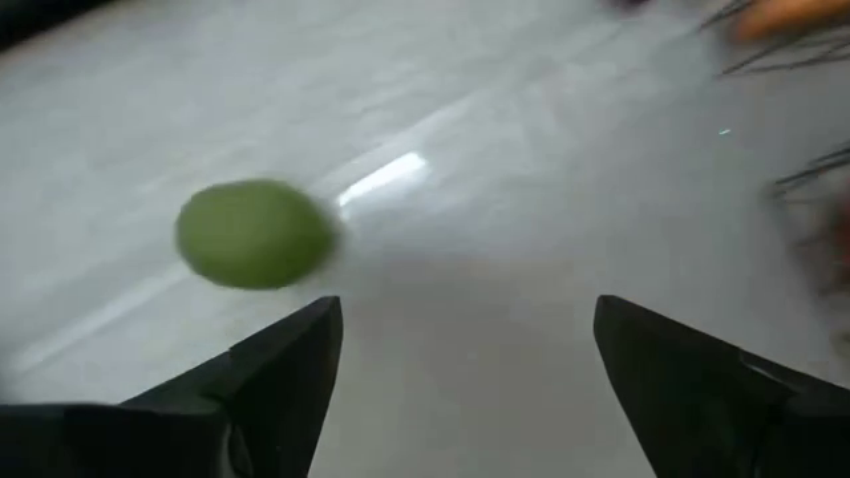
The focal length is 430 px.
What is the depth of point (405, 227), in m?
0.209
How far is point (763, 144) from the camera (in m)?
0.223
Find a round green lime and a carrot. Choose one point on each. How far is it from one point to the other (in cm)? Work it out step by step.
Round green lime: pixel (255, 231), depth ≈ 15.8 cm
Carrot: pixel (794, 19), depth ≈ 20.1 cm
Gap in the image plane ≈ 25.8 cm
Depth gap = 20.1 − 15.8 = 4.3 cm
Straight-line distance = √(gap in the image plane² + depth gap²) = √(25.8² + 4.3²) = 26.2 cm
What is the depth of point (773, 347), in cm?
22.4
